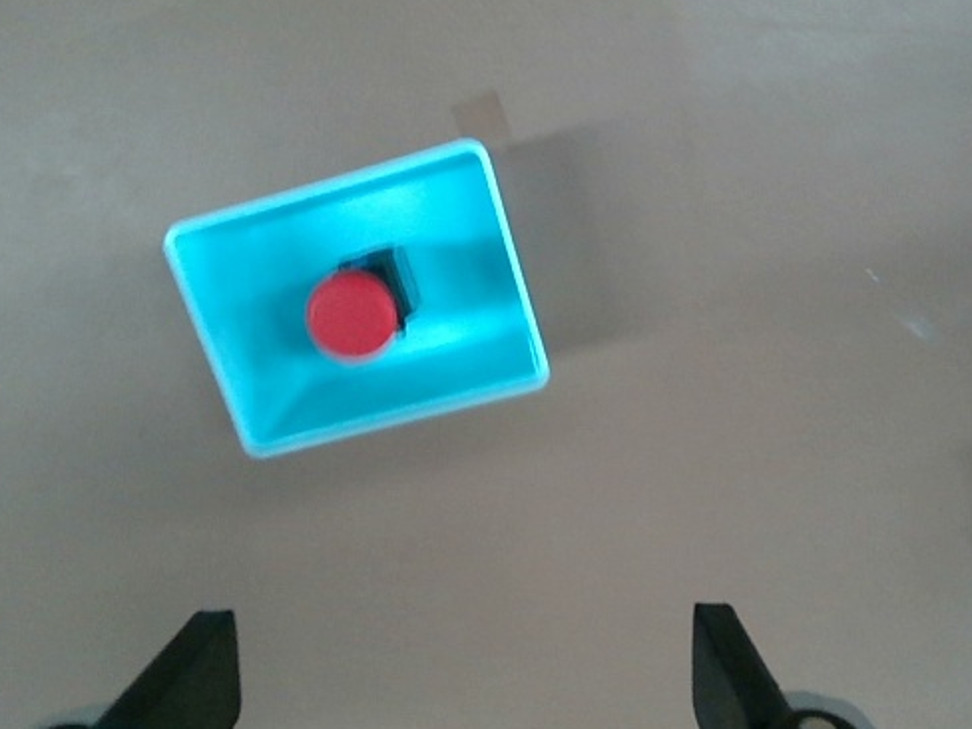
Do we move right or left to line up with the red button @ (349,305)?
Easy: left.
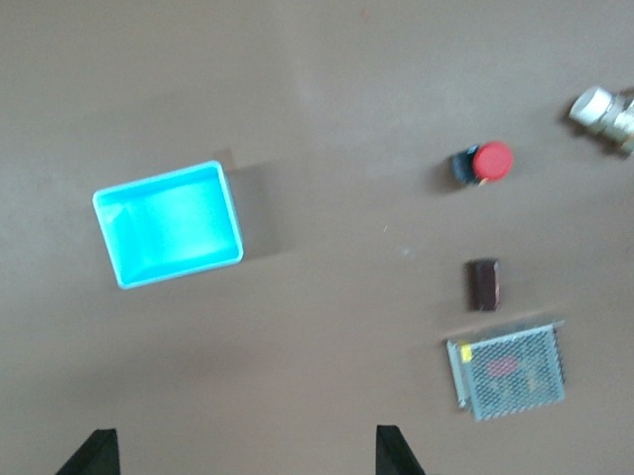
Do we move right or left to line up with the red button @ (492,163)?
Easy: right.
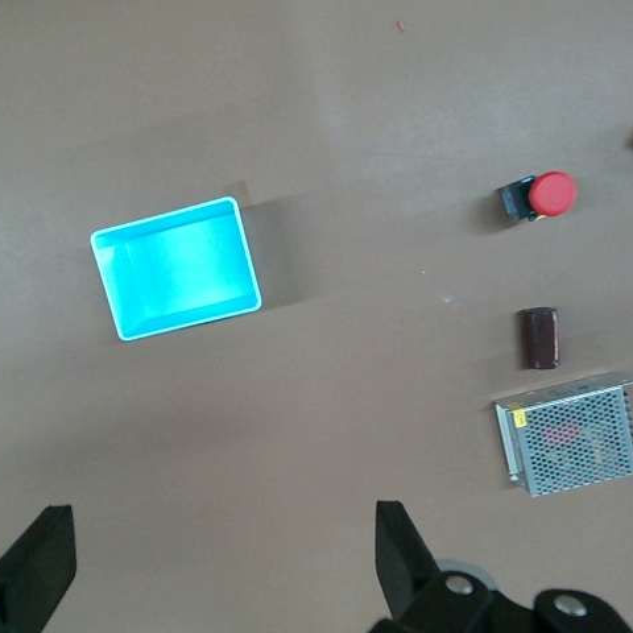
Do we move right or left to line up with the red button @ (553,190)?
Easy: right.
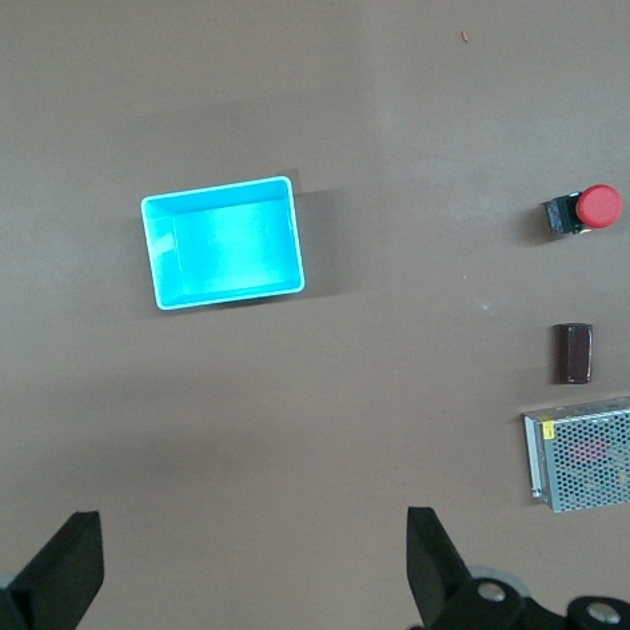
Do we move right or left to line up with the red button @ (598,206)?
Easy: right.
